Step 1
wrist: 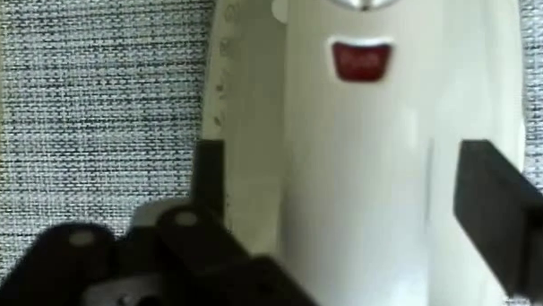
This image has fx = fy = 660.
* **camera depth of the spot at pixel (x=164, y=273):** 117 millimetres
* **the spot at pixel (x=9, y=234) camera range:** 297 millimetres
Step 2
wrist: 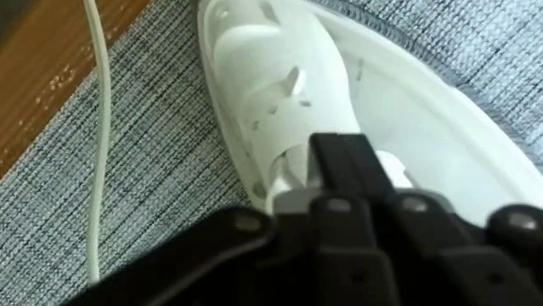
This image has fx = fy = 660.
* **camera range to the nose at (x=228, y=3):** 265 millimetres
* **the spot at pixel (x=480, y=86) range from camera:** 309 millimetres
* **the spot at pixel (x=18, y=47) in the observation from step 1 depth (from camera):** 279 millimetres
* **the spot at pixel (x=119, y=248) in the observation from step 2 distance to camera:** 355 millimetres
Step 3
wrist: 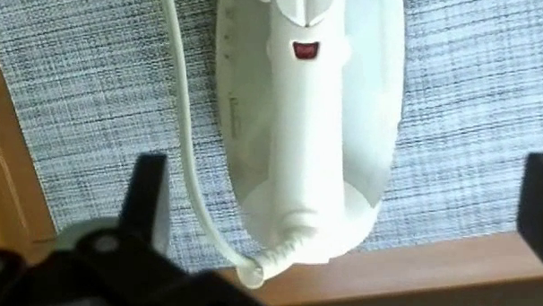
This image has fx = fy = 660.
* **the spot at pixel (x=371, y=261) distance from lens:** 479 millimetres
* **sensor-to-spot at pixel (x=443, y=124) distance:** 436 millimetres
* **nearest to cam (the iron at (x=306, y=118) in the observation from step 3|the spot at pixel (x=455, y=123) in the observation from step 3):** the iron at (x=306, y=118) in the observation from step 3
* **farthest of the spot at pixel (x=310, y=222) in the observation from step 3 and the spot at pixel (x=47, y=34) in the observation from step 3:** the spot at pixel (x=47, y=34) in the observation from step 3
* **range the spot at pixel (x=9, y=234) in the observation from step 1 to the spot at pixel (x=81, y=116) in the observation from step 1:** 67 millimetres
